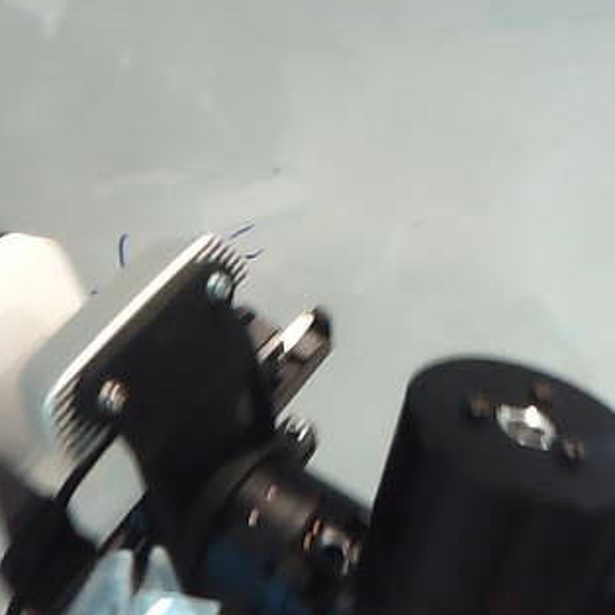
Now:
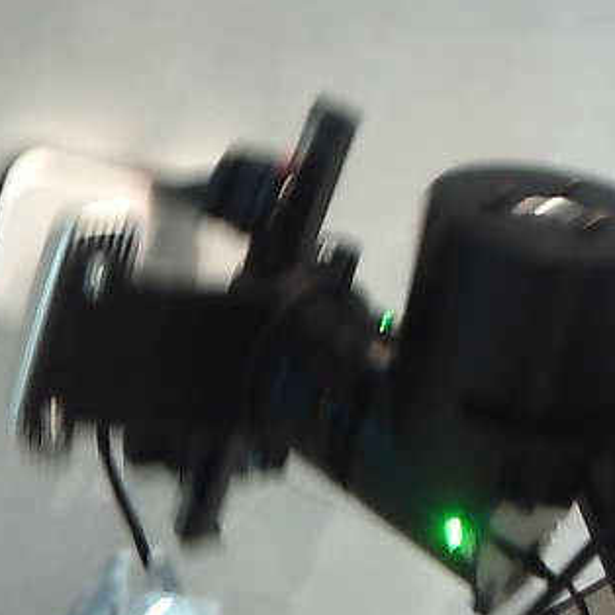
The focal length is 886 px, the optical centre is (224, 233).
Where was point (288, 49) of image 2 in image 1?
[289, 49]
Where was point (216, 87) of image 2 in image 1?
[217, 87]
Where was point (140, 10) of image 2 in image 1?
[139, 11]
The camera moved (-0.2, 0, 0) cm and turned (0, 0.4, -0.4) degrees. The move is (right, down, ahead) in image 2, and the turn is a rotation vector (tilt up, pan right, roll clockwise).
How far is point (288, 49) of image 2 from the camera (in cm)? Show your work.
Match in image 1: (289, 49)
Lens distortion: small
With the camera's turn undone = (289, 49) rotated by (0, -0.4, 0.4) degrees = (284, 50)
Disparity in x = 284 - 288 = -4 px, too small to triangulate
Estimated depth ≈ 39.1 cm
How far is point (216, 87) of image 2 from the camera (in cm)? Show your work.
Match in image 1: (217, 87)
Lens distortion: small
With the camera's turn undone = (217, 87) rotated by (0, -0.4, 0.4) degrees = (212, 87)
Disparity in x = 212 - 216 = -4 px, too small to triangulate
Estimated depth ≈ 38.0 cm
